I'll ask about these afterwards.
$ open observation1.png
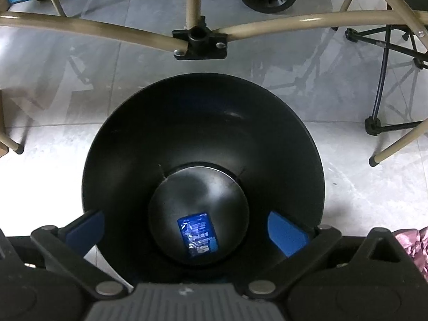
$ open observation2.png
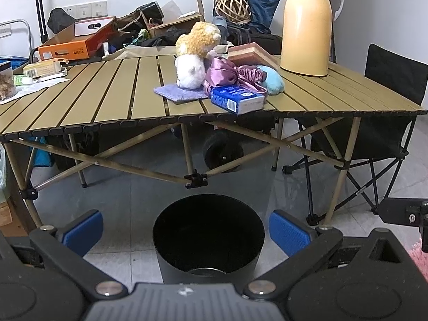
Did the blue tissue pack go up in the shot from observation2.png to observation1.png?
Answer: no
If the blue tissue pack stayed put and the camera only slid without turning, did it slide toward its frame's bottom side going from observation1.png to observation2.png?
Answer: yes
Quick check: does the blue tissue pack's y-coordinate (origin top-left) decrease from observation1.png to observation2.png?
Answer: yes
